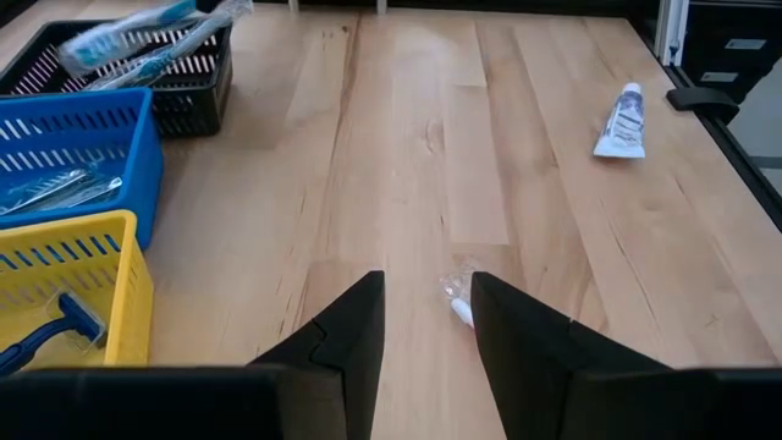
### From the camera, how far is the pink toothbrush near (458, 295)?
Approximately 24.7 cm

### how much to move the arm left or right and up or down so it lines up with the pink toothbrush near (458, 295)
Right: 3.0 cm, down: 7.1 cm

